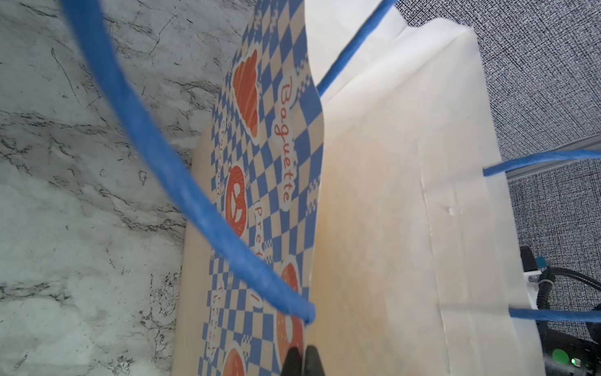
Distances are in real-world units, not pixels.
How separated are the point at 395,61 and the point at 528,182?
3.053ft

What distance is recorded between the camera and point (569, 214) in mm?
750

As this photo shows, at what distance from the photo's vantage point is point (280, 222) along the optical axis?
0.103m

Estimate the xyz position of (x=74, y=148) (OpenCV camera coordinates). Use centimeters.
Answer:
(-23.4, -3.8, 28.0)

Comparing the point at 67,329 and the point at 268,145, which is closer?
the point at 268,145

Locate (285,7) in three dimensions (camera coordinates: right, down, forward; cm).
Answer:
(-0.6, -7.1, 11.9)

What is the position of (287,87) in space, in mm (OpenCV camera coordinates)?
(-5, -37, 111)

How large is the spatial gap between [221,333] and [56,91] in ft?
0.992

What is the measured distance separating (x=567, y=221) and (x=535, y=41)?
48.6 cm

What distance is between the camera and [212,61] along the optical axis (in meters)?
0.400

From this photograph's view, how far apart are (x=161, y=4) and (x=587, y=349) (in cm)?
64.7

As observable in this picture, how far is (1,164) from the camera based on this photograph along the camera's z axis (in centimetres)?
24.6

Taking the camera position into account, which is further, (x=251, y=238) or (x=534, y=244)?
(x=534, y=244)

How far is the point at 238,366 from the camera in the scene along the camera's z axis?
4.89 inches

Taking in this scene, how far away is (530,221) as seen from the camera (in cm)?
81.6

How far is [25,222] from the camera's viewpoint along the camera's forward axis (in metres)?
0.243

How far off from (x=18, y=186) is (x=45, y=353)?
144mm

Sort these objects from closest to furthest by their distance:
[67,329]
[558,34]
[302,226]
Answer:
1. [302,226]
2. [67,329]
3. [558,34]

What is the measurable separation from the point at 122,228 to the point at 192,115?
158mm

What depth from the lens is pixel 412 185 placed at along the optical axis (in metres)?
0.201

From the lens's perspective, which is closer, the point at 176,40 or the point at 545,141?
the point at 176,40

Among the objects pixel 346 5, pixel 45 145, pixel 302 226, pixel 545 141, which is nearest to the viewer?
pixel 302 226

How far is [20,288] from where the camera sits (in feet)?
0.752
